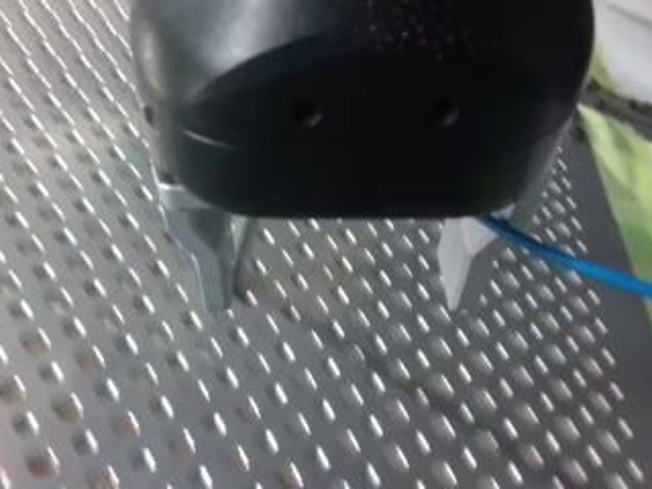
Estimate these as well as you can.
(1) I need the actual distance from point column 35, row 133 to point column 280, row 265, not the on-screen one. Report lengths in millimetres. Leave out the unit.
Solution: 132
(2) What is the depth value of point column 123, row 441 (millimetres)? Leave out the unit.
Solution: 207
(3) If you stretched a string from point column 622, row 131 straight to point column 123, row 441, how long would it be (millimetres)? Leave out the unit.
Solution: 433
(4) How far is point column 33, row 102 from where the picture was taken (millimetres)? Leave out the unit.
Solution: 301
